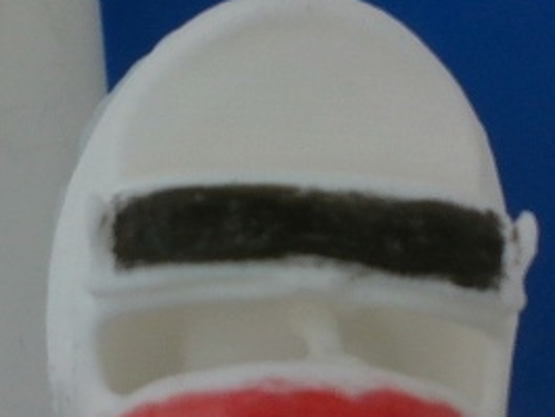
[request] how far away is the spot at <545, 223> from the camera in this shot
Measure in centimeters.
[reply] I'd estimate 20.4 centimeters.
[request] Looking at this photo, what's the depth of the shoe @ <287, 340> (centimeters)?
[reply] I'd say 10.2 centimeters.
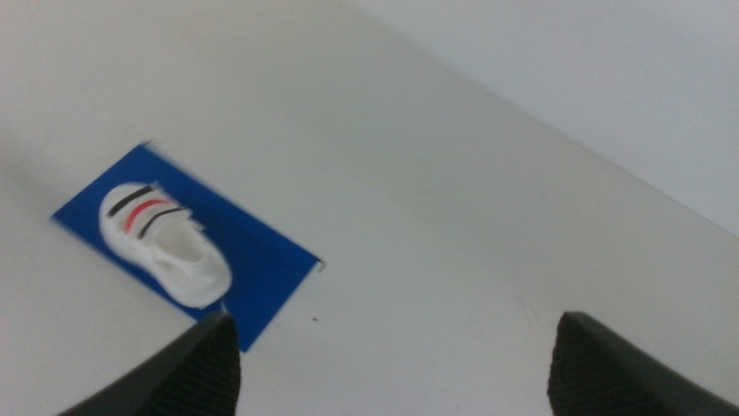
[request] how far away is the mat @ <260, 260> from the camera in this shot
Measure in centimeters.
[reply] I'd estimate 44.8 centimeters.
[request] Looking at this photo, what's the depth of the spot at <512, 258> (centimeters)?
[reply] I'd say 48.7 centimeters.
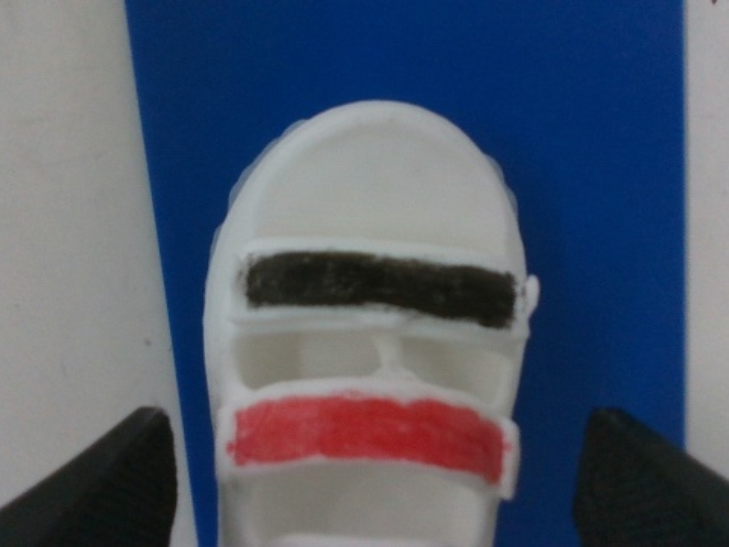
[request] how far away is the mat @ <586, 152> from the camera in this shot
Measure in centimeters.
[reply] I'd estimate 14.2 centimeters.
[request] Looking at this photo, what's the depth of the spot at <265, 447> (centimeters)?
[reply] I'd say 10.1 centimeters.
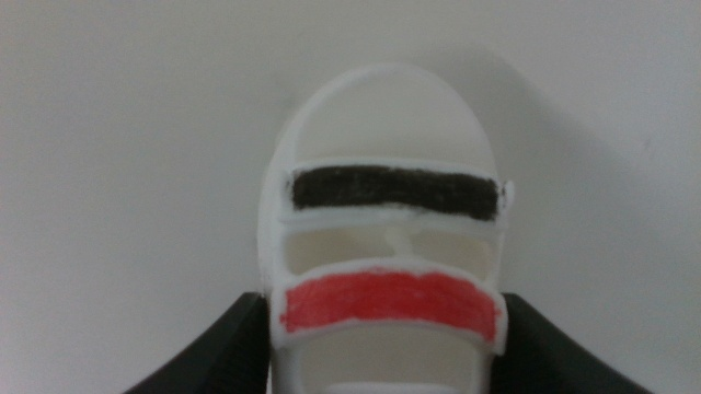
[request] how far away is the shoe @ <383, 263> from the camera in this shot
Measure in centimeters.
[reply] I'd estimate 8.9 centimeters.
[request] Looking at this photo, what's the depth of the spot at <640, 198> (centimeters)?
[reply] I'd say 13.8 centimeters.
